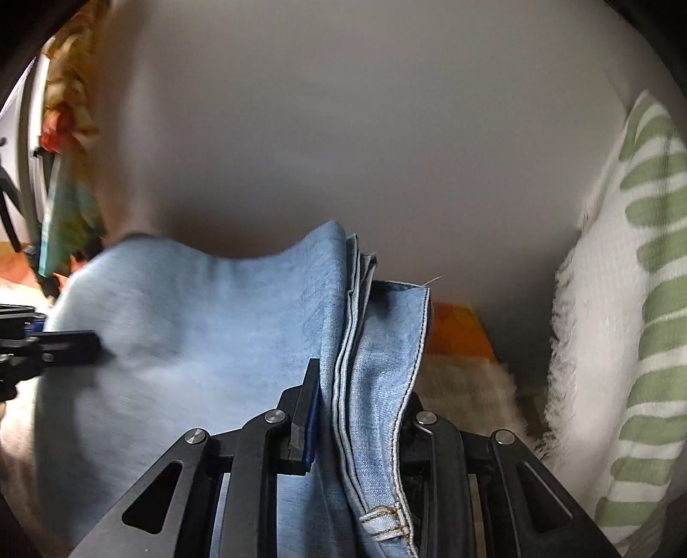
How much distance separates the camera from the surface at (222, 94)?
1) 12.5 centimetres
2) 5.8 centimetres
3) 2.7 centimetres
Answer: 1
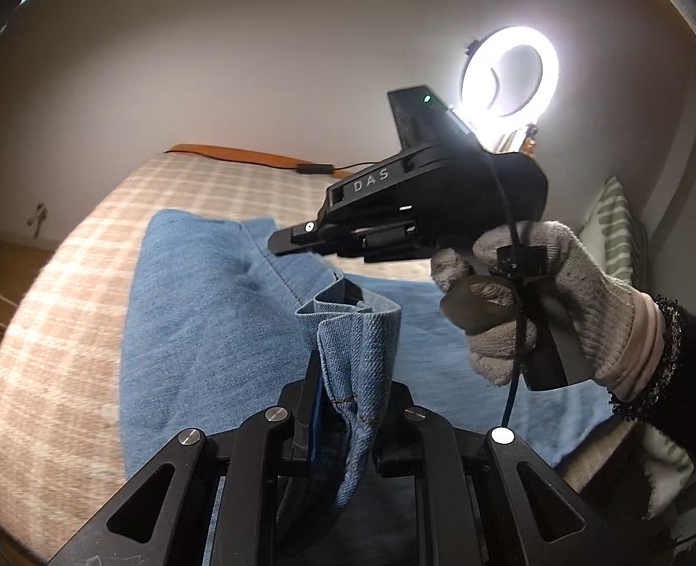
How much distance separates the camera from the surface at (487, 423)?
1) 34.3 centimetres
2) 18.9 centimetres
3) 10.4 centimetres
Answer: 2
